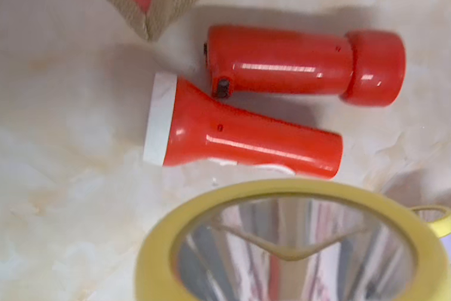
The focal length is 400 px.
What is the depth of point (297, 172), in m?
0.25
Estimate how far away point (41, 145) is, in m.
0.23
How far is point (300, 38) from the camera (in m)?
0.24
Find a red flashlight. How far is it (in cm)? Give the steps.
Position in the image: (258, 58)
Edge pixels: (207, 62), (405, 69)
Size in the image = sqrt((405 - 207)^2 + (69 - 62)^2) = 198 px
Real size ≈ 12.1 cm
Distance = focal length * real size / size in the image = 400 * 12.1 / 198 = 24.4 cm
